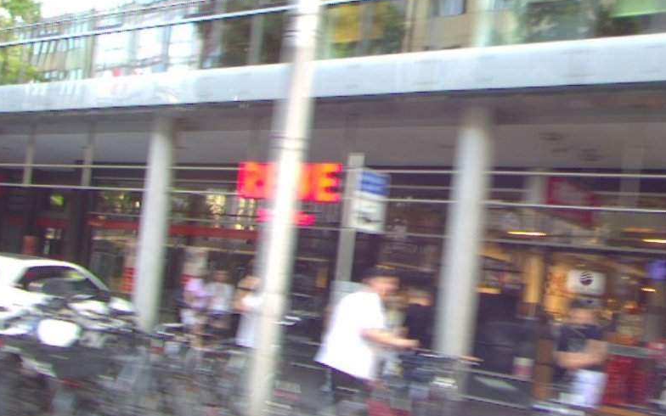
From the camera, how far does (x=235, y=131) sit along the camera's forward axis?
14844 mm

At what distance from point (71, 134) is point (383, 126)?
26.3 feet

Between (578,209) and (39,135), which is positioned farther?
(39,135)

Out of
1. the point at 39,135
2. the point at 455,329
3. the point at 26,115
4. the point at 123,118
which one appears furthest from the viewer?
the point at 39,135

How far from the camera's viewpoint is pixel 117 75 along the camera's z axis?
1647cm

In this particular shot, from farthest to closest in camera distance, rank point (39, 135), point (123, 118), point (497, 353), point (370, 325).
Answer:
point (39, 135) > point (123, 118) > point (497, 353) > point (370, 325)

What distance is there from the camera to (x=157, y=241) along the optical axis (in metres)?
15.0

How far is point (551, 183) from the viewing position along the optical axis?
36.3ft

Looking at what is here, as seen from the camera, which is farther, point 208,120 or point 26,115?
point 26,115

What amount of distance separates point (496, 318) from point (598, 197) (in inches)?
110

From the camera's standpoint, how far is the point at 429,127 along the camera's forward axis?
1205 cm

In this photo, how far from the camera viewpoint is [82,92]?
1608cm

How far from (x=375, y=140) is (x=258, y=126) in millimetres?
1986

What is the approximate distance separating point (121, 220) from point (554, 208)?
45.7ft

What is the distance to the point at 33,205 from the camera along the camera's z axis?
25788 mm

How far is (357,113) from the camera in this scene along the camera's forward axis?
483 inches

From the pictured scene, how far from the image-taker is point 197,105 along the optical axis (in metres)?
13.9

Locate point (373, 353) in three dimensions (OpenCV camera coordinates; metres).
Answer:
(0.36, 1.23, 7.41)

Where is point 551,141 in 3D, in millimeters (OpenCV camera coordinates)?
(2938, -882, 11116)

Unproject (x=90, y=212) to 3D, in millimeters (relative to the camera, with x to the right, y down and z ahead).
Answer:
(-5759, 195, 22067)

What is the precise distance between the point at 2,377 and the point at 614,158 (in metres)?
8.23

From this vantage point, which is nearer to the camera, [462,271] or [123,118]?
[462,271]

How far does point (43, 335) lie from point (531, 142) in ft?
21.8
